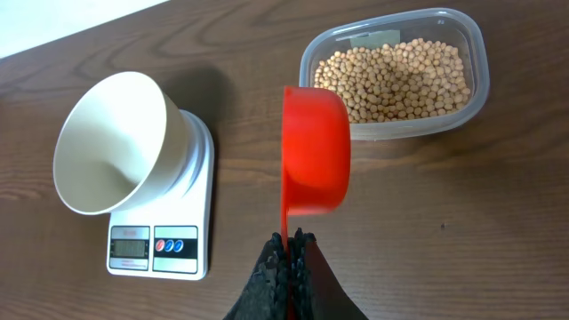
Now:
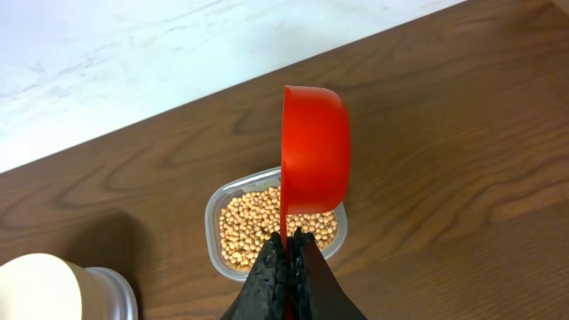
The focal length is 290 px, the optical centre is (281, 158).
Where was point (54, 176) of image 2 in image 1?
[154, 26]
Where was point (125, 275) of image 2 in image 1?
[208, 124]
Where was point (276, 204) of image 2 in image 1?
[389, 65]
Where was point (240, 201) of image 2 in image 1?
[343, 57]
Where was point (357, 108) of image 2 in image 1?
out of view
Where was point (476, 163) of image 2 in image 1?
out of view
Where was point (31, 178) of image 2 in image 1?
[135, 26]
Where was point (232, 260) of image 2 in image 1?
hidden
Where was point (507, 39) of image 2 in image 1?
out of view
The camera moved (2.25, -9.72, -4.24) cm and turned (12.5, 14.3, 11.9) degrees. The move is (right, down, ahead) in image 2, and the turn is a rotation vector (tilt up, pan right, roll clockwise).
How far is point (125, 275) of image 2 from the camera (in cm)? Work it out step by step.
In image 1: (208, 124)
Lens distortion: small
With the camera's turn undone = (208, 124) rotated by (-12.5, -14.3, -11.9) degrees = (124, 213)
Shift in y = 213 - 275 = -62 px
Pixels from centre = 213 - 158 = 55 px
Depth = (focal length * move down - pixels from centre * move ahead) / shift = (290 * (-9.72) - 55 * (-4.24)) / (-62) = (-2818.8 - (-233.2)) / (-62) = -2585.6 / (-62) = 41.7 cm
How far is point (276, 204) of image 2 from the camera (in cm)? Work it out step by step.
In image 1: (389, 65)
Lens distortion: small
With the camera's turn undone = (389, 65) rotated by (-12.5, -14.3, -11.9) degrees = (296, 123)
Shift in y = 123 - 204 = -81 px
Pixels from centre = 123 - 158 = -35 px
Depth = (focal length * move down - pixels from centre * move ahead) / shift = (290 * (-9.72) - (-35) * (-4.24)) / (-81) = (-2818.8 - 148.4) / (-81) = -2967.2 / (-81) = 36.6 cm
